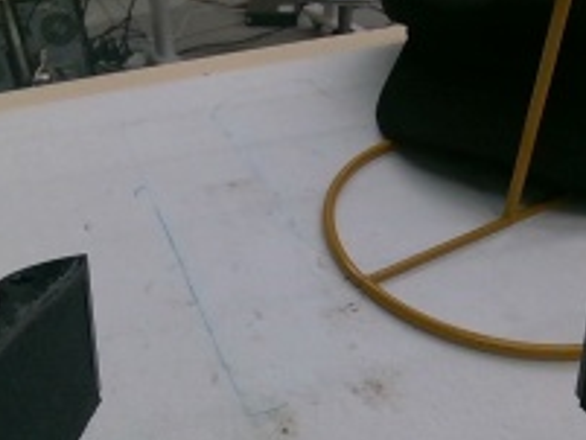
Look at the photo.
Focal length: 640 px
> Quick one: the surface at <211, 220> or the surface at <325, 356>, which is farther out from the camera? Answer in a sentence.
The surface at <211, 220> is the more distant one.
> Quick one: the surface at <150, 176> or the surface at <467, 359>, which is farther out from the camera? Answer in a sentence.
The surface at <150, 176> is the more distant one.
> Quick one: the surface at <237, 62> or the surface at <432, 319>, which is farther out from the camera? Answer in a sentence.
The surface at <237, 62> is the more distant one.
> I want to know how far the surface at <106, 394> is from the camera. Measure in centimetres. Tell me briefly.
Maybe 21.7 cm.
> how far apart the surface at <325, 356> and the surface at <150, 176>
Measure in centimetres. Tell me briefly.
About 14.6 cm, straight-line.
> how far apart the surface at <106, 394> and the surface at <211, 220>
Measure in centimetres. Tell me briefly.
Close to 10.4 cm.
